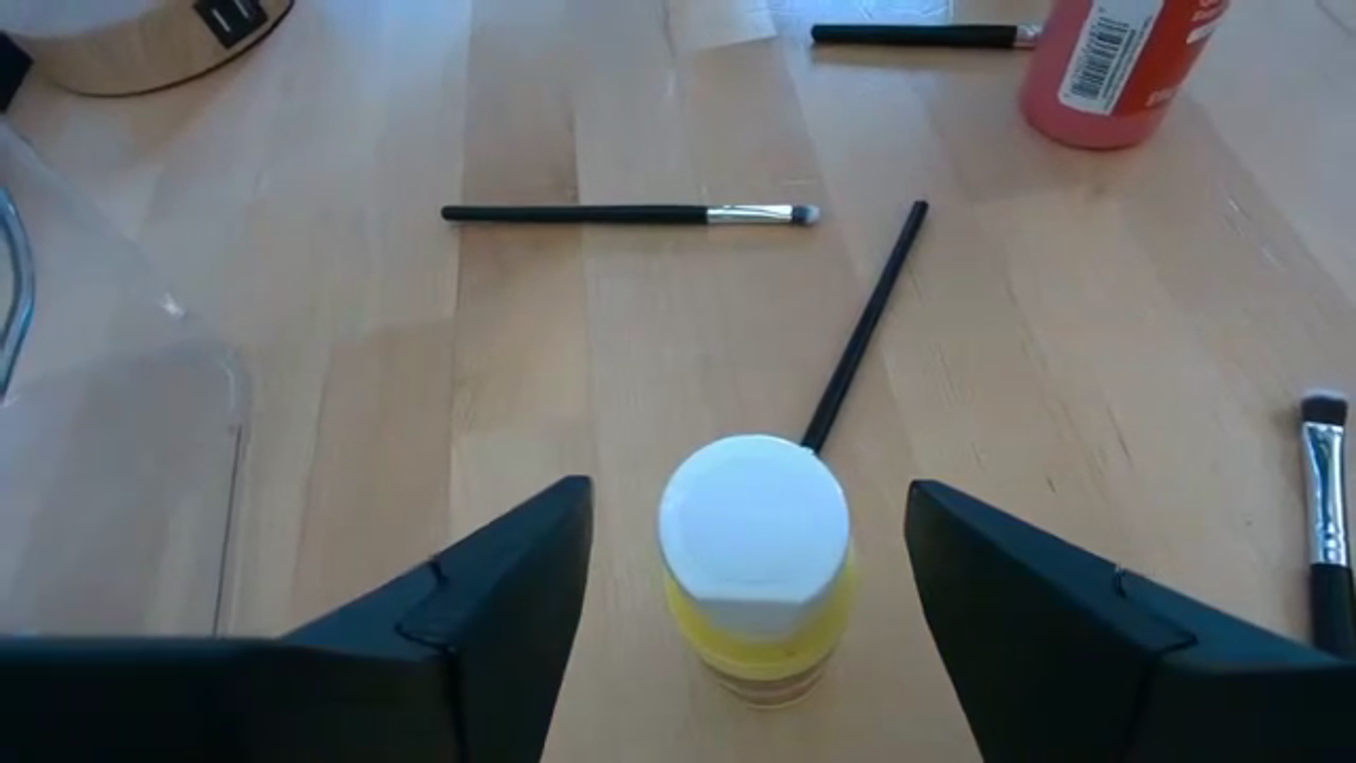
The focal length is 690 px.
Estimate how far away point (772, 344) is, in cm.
22.4
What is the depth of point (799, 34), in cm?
30.0
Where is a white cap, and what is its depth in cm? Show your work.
Pixel: (755, 522)
Opposite edges: (693, 455), (818, 605)
Apparent size = √((818 − 693)² + (605 − 455)²) = 195 px
Actual size ≈ 2.7 cm
Distance = focal length × actual size ÷ apparent size = 690 × 2.7 ÷ 195 = 9.6 cm
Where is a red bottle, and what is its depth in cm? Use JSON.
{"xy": [1117, 49], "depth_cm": 21.5}
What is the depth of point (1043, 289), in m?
0.22
